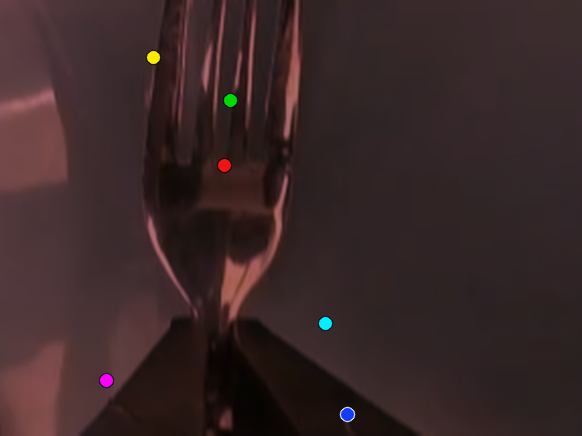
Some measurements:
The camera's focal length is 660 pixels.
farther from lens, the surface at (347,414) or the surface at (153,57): the surface at (153,57)
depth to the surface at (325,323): 13.3 centimeters
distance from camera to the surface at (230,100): 11.5 centimeters
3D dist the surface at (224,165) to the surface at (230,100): 1.2 centimeters
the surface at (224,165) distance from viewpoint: 11.3 centimeters
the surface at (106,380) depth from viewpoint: 12.2 centimeters
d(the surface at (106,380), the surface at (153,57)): 6.1 centimeters
